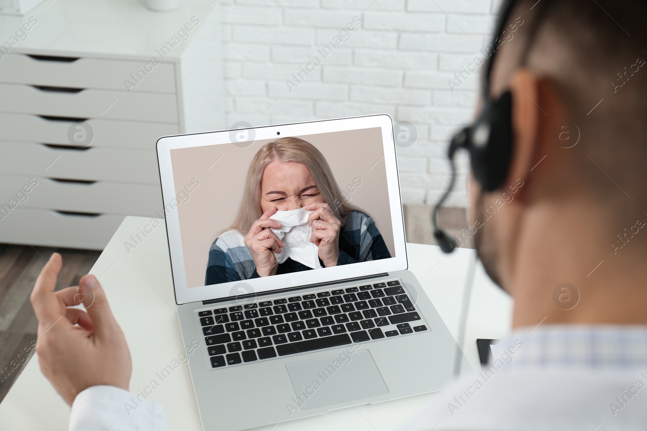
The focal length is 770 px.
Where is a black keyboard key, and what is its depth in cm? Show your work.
Pixel: (313, 344)
Opposite edges: (277, 350), (350, 338)
Size in the image = √((350 − 277)² + (350 − 338)²) = 74 px
Actual size ≈ 9.3 cm
Depth = focal length × actual size ÷ size in the image = 770 × 9.3 ÷ 74 = 96.8 cm
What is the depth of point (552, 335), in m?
0.528
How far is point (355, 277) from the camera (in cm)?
106.6
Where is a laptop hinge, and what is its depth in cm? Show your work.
Pixel: (293, 288)
Opposite edges: (202, 302), (387, 274)
Size in the image = √((387 − 202)² + (302 − 274)²) = 187 px
Actual size ≈ 25.2 cm
Depth = focal length × actual size ÷ size in the image = 770 × 25.2 ÷ 187 = 103.8 cm
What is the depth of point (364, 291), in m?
1.045
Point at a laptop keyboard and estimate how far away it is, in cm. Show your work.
Pixel: (307, 322)
Opposite edges: (204, 338), (414, 307)
Size in the image = √((414 − 204)² + (338 − 307)²) = 212 px
Actual size ≈ 27.4 cm
Depth = focal length × actual size ÷ size in the image = 770 × 27.4 ÷ 212 = 99.5 cm
